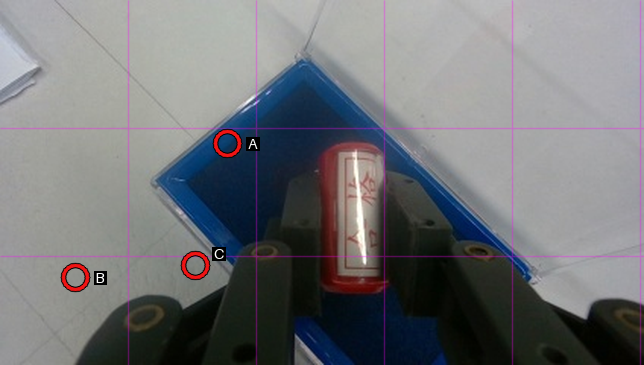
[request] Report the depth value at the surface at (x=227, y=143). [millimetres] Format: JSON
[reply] {"value_mm": 135}
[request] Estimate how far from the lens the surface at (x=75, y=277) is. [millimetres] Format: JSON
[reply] {"value_mm": 134}
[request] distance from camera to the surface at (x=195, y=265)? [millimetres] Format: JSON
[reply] {"value_mm": 139}
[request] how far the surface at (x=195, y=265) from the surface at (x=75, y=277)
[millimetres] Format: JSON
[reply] {"value_mm": 48}
